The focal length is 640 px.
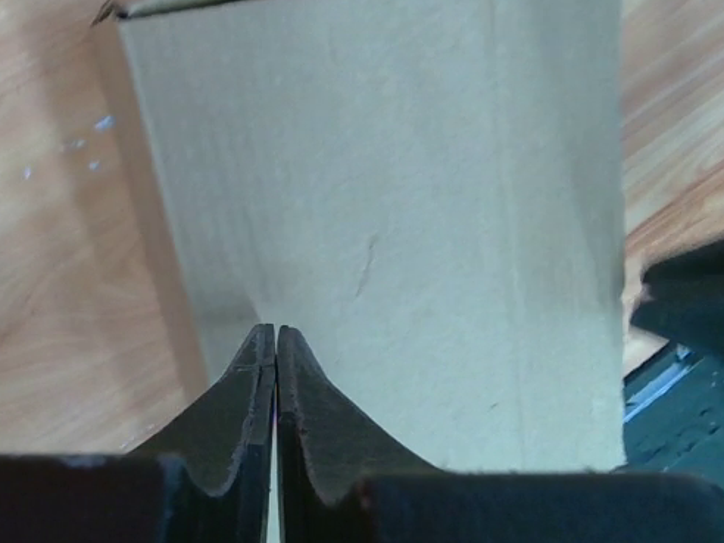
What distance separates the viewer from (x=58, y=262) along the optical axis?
178 mm

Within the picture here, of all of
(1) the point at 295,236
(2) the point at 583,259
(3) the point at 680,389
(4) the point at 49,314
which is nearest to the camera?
(1) the point at 295,236

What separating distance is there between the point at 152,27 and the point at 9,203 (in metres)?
0.072

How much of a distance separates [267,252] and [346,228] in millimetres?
22

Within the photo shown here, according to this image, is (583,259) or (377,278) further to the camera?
(583,259)

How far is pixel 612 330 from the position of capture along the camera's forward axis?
0.727 ft

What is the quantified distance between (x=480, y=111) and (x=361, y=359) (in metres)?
0.074

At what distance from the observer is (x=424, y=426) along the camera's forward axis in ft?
0.628

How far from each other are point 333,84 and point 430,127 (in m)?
0.029

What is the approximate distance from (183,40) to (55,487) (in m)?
0.125

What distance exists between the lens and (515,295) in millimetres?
196

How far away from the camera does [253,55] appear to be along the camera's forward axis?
0.145 metres

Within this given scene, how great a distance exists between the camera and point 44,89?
0.539 ft

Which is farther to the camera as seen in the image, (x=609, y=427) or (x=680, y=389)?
(x=680, y=389)

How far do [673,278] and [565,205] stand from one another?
0.144 feet

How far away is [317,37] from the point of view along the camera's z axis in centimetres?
15.1

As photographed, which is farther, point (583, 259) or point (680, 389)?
point (680, 389)

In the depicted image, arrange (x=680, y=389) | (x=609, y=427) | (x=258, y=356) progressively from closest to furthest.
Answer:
1. (x=258, y=356)
2. (x=609, y=427)
3. (x=680, y=389)

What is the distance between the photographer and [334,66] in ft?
0.506

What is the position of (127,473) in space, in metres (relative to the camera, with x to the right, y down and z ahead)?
(-0.012, 0.011, 0.032)

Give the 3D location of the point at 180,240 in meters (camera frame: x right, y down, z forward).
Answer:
(-0.043, -0.007, 0.147)

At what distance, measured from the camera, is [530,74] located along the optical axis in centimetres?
17.9

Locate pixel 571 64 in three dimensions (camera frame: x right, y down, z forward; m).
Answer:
(0.058, -0.058, 0.185)
